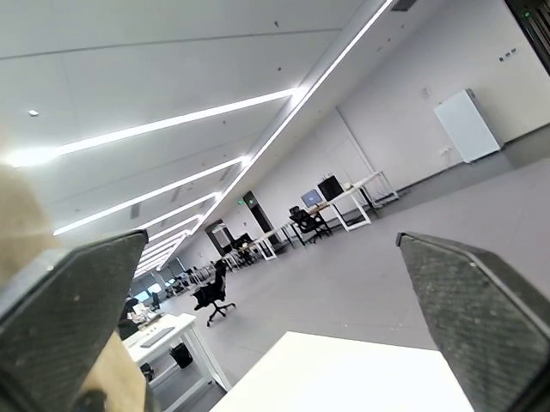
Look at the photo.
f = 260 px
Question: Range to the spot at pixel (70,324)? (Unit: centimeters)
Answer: 6

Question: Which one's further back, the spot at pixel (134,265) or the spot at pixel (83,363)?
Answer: spot at pixel (134,265)

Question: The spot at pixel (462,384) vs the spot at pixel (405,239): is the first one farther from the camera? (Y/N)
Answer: N

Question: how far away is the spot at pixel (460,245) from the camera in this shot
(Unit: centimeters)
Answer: 7

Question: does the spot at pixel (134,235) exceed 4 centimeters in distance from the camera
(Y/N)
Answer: Y

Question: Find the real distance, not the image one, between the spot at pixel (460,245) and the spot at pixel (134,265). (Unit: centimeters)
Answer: 10

